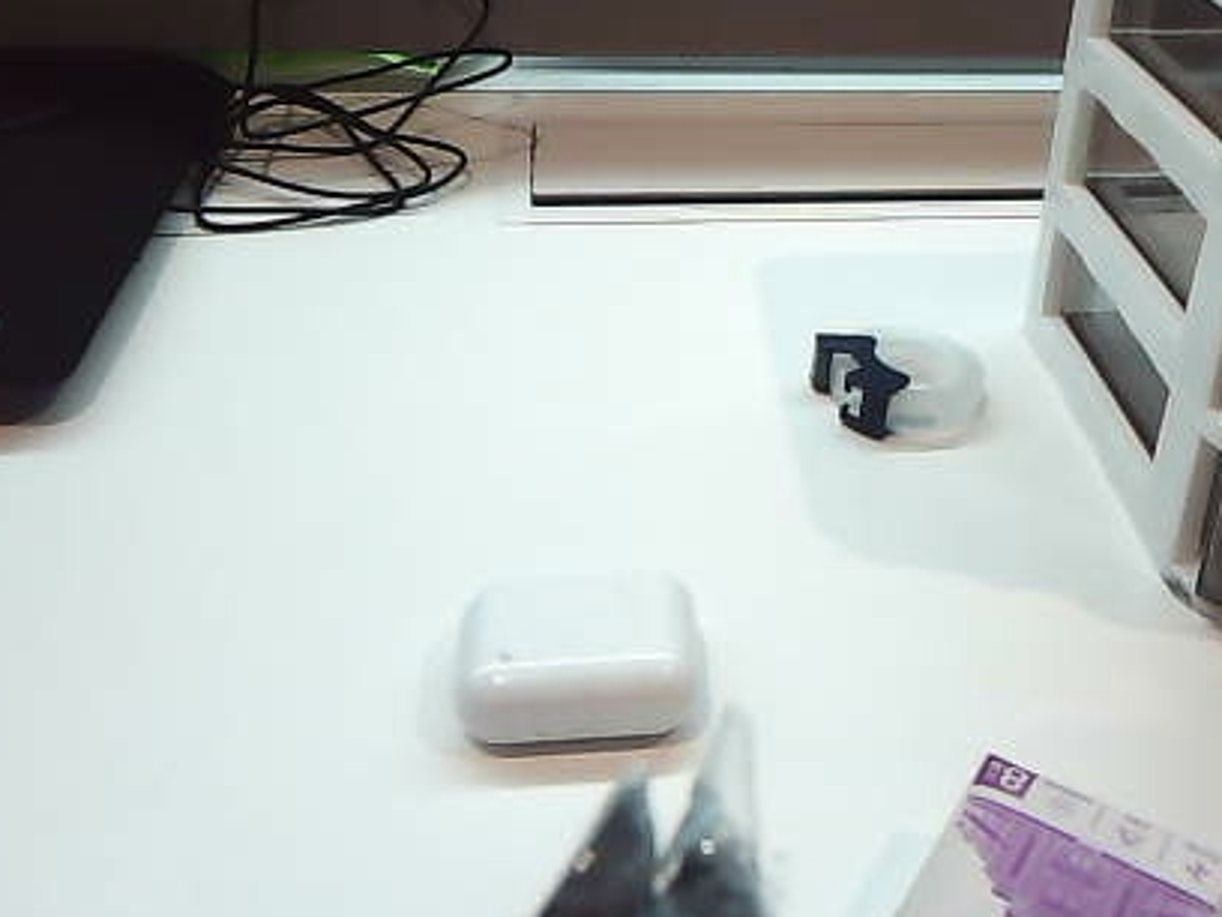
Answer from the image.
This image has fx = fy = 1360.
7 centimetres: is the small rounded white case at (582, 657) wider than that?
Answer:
no
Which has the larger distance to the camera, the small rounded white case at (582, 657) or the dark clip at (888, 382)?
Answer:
dark clip
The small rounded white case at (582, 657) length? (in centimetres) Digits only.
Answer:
5.6
